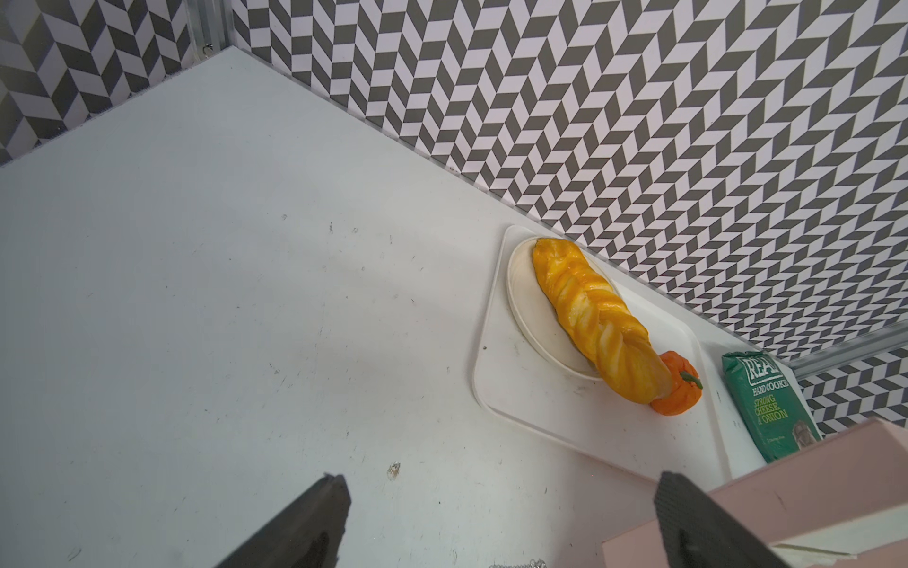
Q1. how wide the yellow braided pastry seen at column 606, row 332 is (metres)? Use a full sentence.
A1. The span of the yellow braided pastry seen at column 606, row 332 from edge to edge is 0.082 m.

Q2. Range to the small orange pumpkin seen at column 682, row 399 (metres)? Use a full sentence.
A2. The distance between the lens and the small orange pumpkin seen at column 682, row 399 is 0.388 m.

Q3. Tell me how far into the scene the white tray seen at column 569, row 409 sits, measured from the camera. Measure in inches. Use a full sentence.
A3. The z-distance from the camera to the white tray seen at column 569, row 409 is 14.0 in.

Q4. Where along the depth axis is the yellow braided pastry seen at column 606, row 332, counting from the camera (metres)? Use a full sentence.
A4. Measured from the camera, the yellow braided pastry seen at column 606, row 332 is 0.362 m away.

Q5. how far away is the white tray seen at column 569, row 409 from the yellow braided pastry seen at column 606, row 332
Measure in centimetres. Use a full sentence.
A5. A string stretched from the yellow braided pastry seen at column 606, row 332 to the white tray seen at column 569, row 409 would measure 9.2 cm.

